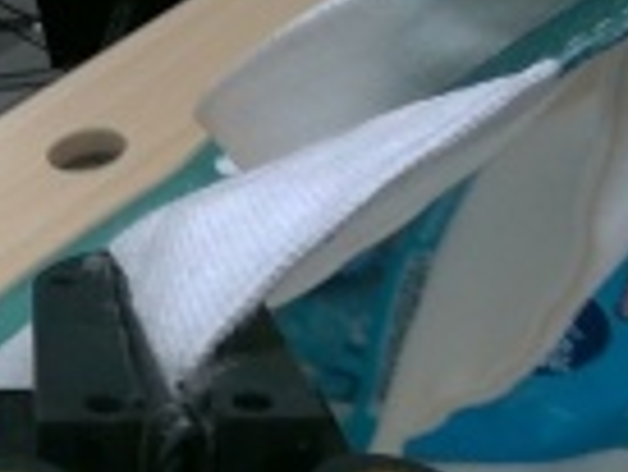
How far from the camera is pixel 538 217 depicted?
0.611 ft

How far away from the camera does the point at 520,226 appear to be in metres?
0.185

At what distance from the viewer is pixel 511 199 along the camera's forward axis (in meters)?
0.183

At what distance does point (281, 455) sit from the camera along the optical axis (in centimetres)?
8.2

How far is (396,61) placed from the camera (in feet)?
0.526

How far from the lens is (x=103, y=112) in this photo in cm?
65.4

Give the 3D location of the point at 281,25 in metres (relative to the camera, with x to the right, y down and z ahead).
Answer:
(-0.026, -0.155, 0.753)

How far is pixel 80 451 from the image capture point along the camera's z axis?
7.9 centimetres

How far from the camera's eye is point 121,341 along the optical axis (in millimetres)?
93

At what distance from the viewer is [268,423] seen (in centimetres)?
8.2
